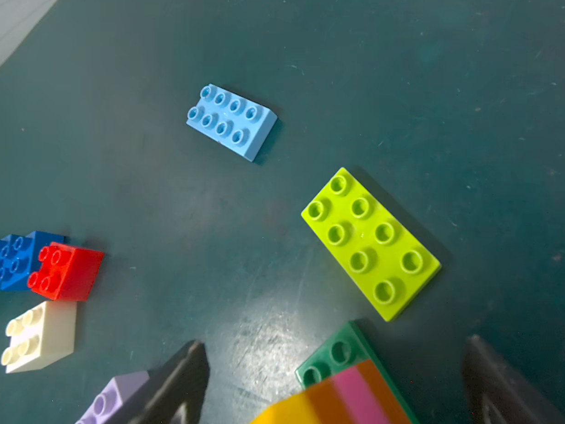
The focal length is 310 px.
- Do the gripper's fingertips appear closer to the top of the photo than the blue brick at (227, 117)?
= no
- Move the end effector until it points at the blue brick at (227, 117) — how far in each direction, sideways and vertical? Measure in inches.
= left by 2.7, up by 1.3
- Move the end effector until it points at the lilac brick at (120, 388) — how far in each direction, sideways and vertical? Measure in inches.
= left by 4.2, down by 2.8
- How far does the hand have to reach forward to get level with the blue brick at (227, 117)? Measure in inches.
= 5.5
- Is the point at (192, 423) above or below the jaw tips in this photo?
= below
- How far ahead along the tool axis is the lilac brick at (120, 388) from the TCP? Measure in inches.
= 1.4
